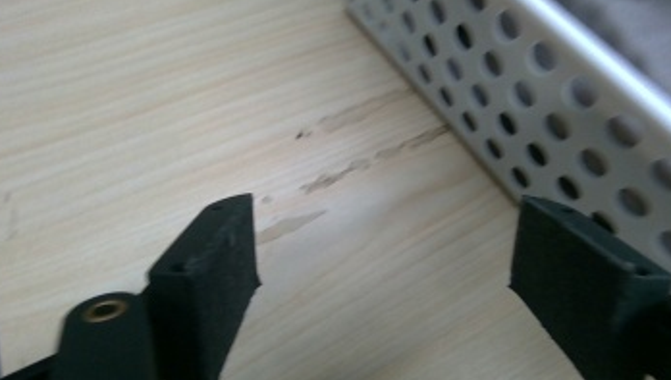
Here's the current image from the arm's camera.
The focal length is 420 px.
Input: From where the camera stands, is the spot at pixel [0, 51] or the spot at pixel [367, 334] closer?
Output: the spot at pixel [367, 334]
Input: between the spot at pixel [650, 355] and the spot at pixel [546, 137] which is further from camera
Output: the spot at pixel [546, 137]
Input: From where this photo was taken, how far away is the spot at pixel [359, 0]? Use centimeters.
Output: 19.2 centimetres
